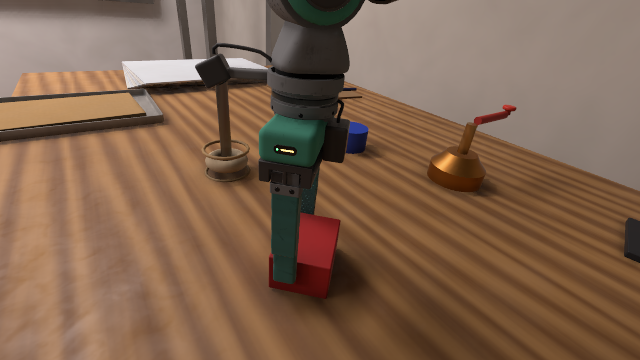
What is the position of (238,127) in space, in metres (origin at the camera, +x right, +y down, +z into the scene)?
(-0.210, -0.135, 0.782)

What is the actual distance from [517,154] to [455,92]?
0.466 m

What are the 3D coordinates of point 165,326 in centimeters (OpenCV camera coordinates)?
(-15.6, 14.8, 30.6)

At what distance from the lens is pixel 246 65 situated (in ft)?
4.278

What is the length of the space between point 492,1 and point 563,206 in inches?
30.08

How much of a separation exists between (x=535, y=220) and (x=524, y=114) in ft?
2.022

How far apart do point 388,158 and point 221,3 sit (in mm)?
2874

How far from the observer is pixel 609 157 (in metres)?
0.844

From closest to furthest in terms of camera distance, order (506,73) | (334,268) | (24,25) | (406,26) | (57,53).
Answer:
(334,268)
(506,73)
(406,26)
(24,25)
(57,53)

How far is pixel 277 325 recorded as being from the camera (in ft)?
1.041

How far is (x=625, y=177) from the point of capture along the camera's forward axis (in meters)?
0.826

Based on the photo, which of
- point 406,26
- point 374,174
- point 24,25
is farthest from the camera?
point 24,25

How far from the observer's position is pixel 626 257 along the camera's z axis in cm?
46.2

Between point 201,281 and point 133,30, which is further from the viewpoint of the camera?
point 133,30

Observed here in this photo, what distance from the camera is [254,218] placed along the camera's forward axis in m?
0.467

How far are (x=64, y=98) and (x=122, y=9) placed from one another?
97.03 inches

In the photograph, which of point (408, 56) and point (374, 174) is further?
point (408, 56)

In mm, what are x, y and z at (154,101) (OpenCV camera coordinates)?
(-491, -233, 901)

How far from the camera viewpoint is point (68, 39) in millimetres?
2532

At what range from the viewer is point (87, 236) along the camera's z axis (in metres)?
0.404

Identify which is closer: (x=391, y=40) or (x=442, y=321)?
(x=442, y=321)

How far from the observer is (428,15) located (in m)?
1.185

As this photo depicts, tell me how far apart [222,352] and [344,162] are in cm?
44.7
